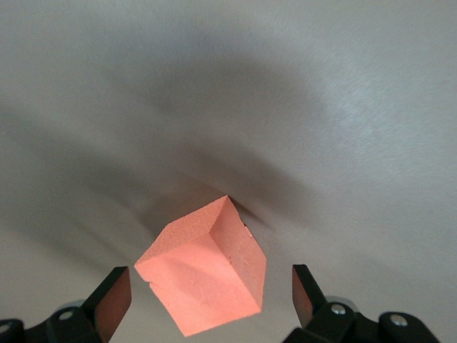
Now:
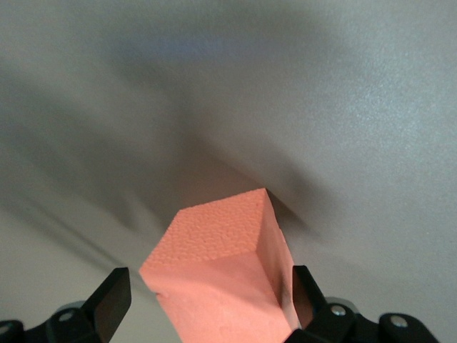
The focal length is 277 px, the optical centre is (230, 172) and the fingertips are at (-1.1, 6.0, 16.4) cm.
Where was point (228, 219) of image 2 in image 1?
[197, 221]
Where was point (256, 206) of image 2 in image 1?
[218, 207]
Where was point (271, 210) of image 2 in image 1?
[235, 211]
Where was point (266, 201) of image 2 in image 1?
[228, 204]
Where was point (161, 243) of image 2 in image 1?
[151, 246]
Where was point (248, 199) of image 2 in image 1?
[214, 204]
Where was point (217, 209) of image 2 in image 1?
[192, 216]
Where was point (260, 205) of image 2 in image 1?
[221, 206]
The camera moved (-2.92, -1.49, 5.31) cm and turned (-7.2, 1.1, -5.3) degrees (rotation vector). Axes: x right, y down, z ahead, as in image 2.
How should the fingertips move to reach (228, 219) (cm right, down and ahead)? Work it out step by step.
In image 1: (197, 221)
Lens distortion: small
With the camera's turn undone = (197, 221) rotated by (7.2, -1.1, 5.3) degrees = (189, 182)
Parallax in x = 189 - 228 = -39 px
Pixels from centre = 189 - 230 = -41 px
Depth = (focal length * move right - pixels from centre * move ahead) / parallax = (277 * (-2.92) - (-41) * 5.31) / (-39) = (-808.84 - (-217.71)) / (-39) = -591.13 / (-39) = 15.2 cm
Right of the camera = (x - centre x) * depth / focal length = (228 - 230) * 15.2 / 277 = -0.1 cm
Down from the camera = (y - centre y) * depth / focal length = (219 - 172) * 15.2 / 277 = 2.6 cm
From the fingertips = (right, down, depth) - fingertips = (-0.1, 2.6, 15.2) - (-1.1, 6.0, 16.4) = (1.0, -3.4, -1.2) cm
Between the fingers? no
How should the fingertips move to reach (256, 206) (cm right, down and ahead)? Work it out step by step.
In image 1: (218, 207)
Lens distortion: small
With the camera's turn undone = (218, 207) rotated by (7.2, -1.1, 5.3) degrees = (211, 171)
Parallax in x = 211 - 256 = -45 px
Pixels from centre = 211 - 230 = -19 px
Depth = (focal length * move right - pixels from centre * move ahead) / parallax = (277 * (-2.92) - (-19) * 5.31) / (-45) = (-808.84 - (-100.89)) / (-45) = -707.95 / (-45) = 15.7 cm
Right of the camera = (x - centre x) * depth / focal length = (256 - 230) * 15.7 / 277 = 1.5 cm
Down from the camera = (y - centre y) * depth / focal length = (206 - 172) * 15.7 / 277 = 1.9 cm
From the fingertips = (right, down, depth) - fingertips = (1.5, 1.9, 15.7) - (-1.1, 6.0, 16.4) = (2.6, -4.1, -0.7) cm
Between the fingers? no
